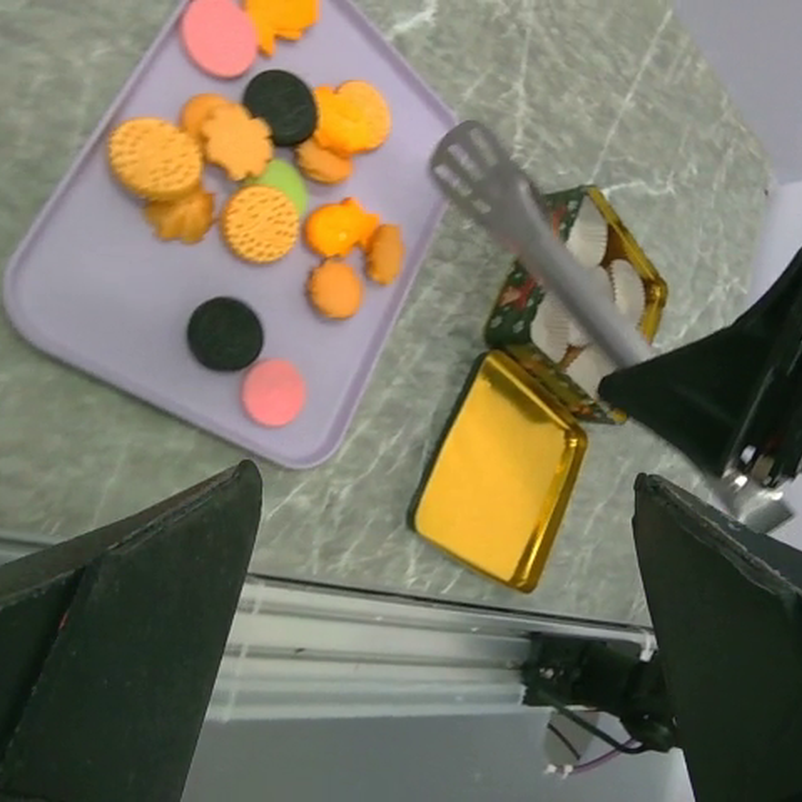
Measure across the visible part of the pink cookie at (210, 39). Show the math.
True span: about 4.3 cm
Edge pixels: (182, 39), (256, 39)
Span in pixels = 256 - 182 = 74 px
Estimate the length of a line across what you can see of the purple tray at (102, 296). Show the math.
True span: about 22.5 cm
Edge pixels: (97, 130), (412, 280)
Span in pixels = sqrt((412 - 97)^2 + (280 - 130)^2) = 349 px
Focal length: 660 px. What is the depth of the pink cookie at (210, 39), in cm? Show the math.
Depth = focal length * true span / span in pixels = 660 * 4.3 / 74 = 38.4 cm
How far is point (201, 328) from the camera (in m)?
0.39
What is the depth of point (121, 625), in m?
0.09
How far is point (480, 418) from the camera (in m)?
0.58
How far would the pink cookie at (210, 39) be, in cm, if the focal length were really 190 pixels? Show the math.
Depth = focal length * true span / span in pixels = 190 * 4.3 / 74 = 11.0 cm
